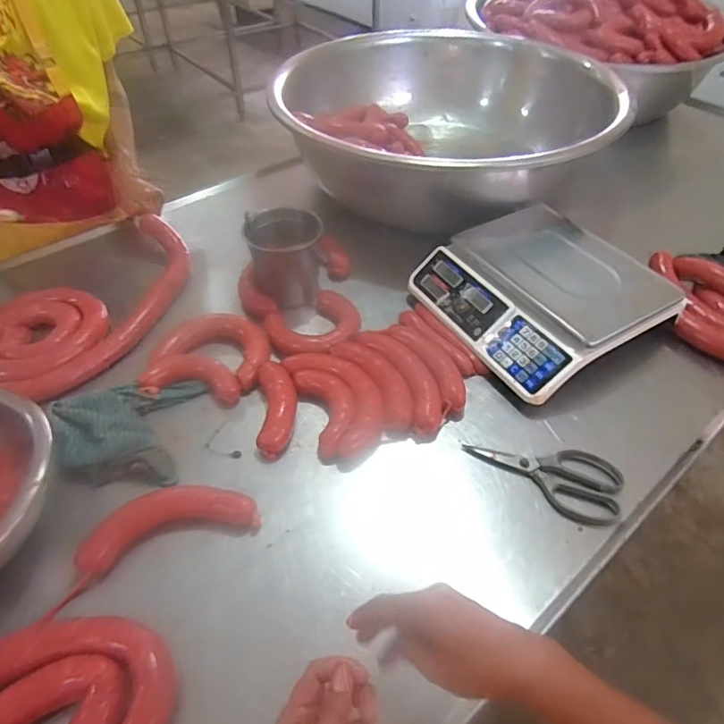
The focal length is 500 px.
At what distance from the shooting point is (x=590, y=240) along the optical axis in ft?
2.817

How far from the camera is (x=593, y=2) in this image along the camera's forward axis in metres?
1.222

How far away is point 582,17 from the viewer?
3.854 ft

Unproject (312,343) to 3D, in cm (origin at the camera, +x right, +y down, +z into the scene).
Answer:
(-8.1, -3.0, 81.0)

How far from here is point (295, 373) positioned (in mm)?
754

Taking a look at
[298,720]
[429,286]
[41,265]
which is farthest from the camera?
[41,265]

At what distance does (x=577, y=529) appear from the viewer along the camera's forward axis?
2.006ft

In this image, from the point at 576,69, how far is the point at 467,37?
268 millimetres

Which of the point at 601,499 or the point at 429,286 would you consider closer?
the point at 601,499

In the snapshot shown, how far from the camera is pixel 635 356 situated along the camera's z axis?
33.12 inches

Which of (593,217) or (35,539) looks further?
(593,217)

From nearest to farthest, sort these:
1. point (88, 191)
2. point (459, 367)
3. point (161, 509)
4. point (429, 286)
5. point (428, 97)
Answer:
1. point (161, 509)
2. point (459, 367)
3. point (429, 286)
4. point (88, 191)
5. point (428, 97)

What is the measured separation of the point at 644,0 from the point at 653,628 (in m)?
1.565

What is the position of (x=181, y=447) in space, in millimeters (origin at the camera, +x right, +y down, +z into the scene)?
(-255, 120, 697)

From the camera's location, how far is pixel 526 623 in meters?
0.550

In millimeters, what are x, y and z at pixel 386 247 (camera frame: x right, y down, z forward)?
(55, -257, 1109)

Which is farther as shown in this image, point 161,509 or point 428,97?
point 428,97

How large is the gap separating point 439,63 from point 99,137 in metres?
0.795

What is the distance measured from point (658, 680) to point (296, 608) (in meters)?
1.107

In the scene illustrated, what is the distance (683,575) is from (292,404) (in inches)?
49.31

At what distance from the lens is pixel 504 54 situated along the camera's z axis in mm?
1136

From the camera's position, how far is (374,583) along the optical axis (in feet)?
1.930

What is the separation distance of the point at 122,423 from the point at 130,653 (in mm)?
311
